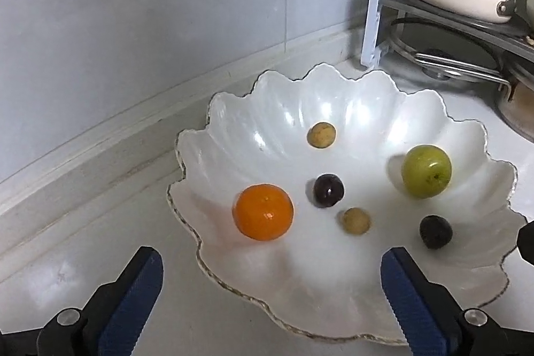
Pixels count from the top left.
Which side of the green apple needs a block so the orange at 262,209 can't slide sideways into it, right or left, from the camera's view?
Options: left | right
left
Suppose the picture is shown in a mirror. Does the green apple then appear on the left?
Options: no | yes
yes
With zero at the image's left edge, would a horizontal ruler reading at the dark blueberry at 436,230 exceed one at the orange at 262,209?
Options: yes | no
yes
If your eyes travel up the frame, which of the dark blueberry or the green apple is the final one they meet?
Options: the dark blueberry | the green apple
the green apple
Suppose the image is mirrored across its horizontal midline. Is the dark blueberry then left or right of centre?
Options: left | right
right
